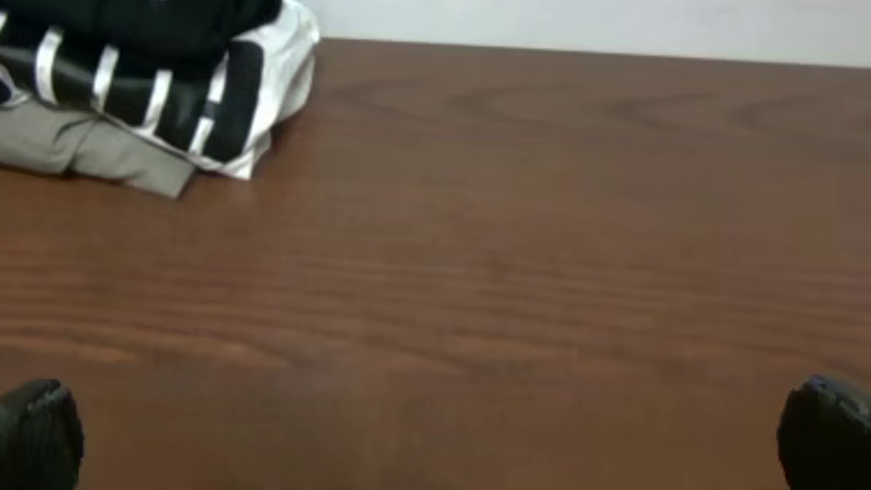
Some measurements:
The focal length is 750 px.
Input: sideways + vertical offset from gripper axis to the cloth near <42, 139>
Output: 20.9 cm to the left, then 9.8 cm down
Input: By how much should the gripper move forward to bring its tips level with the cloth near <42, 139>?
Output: approximately 28.9 cm
